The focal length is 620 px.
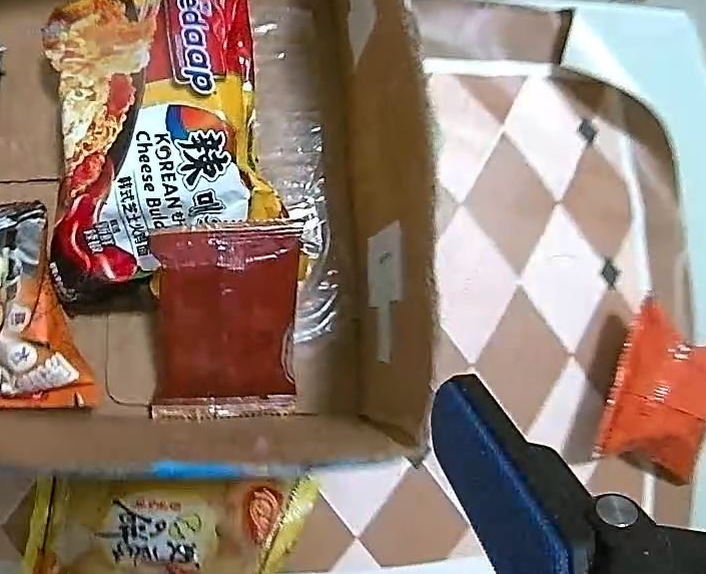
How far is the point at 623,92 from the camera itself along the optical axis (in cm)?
34.6

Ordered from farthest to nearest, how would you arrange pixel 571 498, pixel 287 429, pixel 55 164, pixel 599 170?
pixel 599 170 > pixel 55 164 > pixel 287 429 > pixel 571 498

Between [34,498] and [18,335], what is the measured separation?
0.303ft

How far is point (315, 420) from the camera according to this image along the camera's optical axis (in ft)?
0.898

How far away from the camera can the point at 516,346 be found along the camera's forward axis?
0.318m

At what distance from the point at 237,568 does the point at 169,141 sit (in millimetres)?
192

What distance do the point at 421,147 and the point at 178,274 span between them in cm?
11.0

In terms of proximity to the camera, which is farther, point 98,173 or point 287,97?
point 287,97

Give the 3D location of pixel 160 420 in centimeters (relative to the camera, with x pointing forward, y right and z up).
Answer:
(26.9, -8.5, -6.2)

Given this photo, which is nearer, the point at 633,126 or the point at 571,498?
the point at 571,498

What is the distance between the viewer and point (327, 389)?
29.1cm

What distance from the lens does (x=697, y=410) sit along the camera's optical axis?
29.9 centimetres

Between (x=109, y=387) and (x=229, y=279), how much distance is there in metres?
0.083

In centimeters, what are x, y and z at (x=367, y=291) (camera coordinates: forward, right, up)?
(27.5, 0.6, -0.2)

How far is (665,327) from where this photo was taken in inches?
11.84

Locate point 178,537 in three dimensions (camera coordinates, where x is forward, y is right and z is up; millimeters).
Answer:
(247, -70, -111)

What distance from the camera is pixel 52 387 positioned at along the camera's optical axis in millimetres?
248

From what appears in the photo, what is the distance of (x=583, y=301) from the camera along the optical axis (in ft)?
1.074

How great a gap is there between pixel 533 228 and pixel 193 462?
0.224 meters

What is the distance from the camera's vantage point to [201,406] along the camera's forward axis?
0.272 m

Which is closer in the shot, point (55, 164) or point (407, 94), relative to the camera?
point (407, 94)

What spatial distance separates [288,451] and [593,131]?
261mm

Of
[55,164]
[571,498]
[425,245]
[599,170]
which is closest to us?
[571,498]
